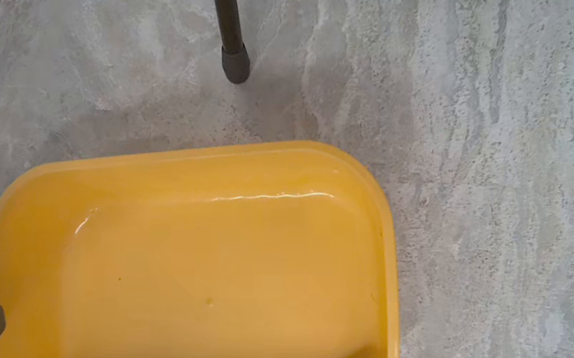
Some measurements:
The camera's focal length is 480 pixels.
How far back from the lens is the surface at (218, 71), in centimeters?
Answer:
34.6cm
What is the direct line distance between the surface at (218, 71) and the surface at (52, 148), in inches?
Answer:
5.5in
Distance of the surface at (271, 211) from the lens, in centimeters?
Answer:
31.7cm
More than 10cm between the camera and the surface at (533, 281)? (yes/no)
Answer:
Yes
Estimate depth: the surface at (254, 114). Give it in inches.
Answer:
13.2in
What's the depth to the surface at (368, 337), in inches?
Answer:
11.4in
